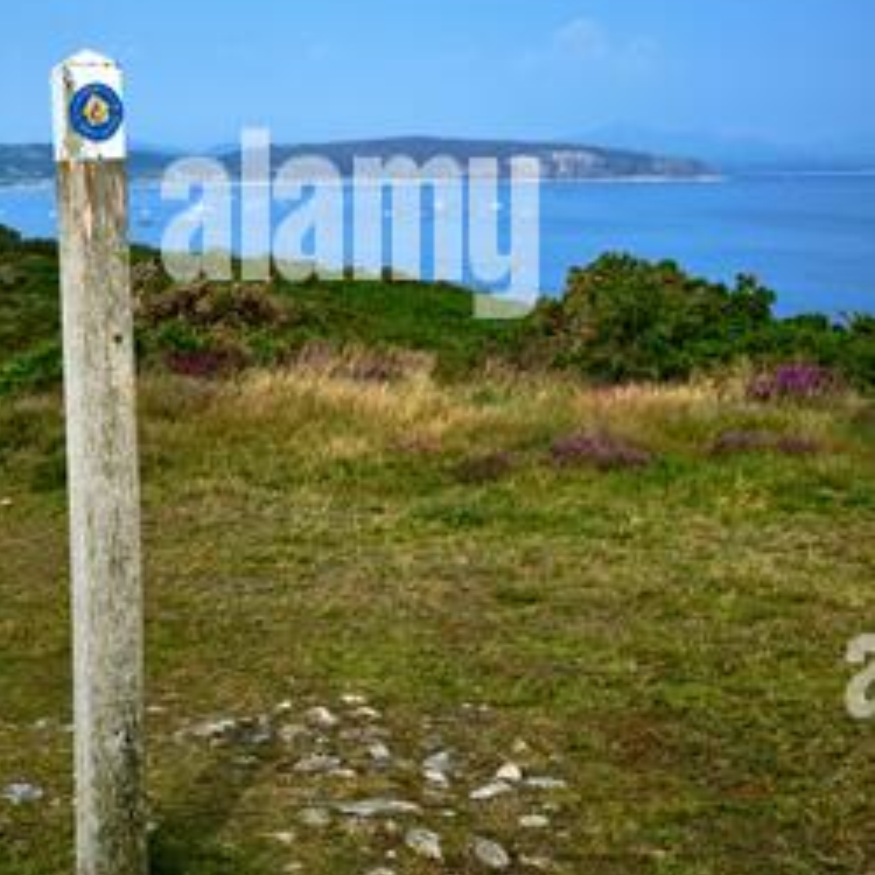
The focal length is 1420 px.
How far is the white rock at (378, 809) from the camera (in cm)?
669.9
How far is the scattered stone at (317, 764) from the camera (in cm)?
730.3
